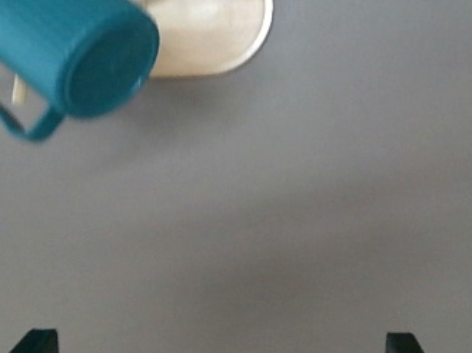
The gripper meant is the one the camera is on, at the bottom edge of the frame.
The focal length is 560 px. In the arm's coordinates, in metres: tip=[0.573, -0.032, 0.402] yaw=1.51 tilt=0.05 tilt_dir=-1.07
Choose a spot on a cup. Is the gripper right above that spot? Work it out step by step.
Cup: pixel (53, 37)
Where the gripper would land: (265, 148)
Error right in the picture ≈ -0.101 m
Error up in the picture ≈ 0.100 m
Picture right, in the arm's axes = (cos(yaw), sin(yaw)) = (cos(1.51), sin(1.51)) = (0.061, 0.998)
Picture up, in the arm's axes = (-sin(yaw), cos(yaw)) = (-0.998, 0.061)
Move = error right · picture right + error up · picture up = -0.101 · (0.061, 0.998) + 0.100 · (-0.998, 0.061) = (-0.106, -0.095) m
Goal = tip + move = (0.573, -0.032) + (-0.106, -0.095) = (0.467, -0.127) m
Distance to move = √((-0.106)² + (-0.095)²) = 0.142 m
Lined up (within 0.02 m)? 0.142 ≥ 0.02, so no
